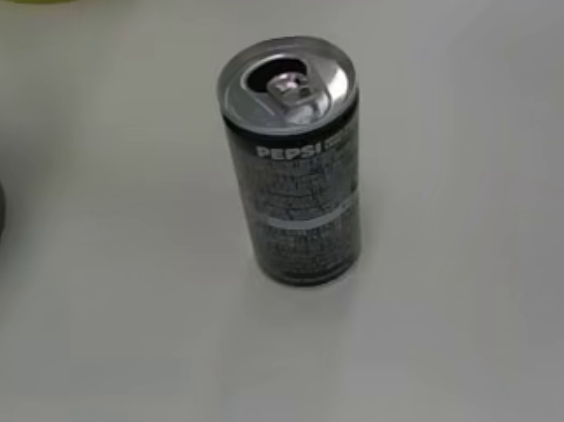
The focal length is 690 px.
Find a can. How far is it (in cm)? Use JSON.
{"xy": [293, 160], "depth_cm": 25.1}
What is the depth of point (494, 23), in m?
0.409
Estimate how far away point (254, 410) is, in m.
0.296
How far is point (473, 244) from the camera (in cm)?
32.7
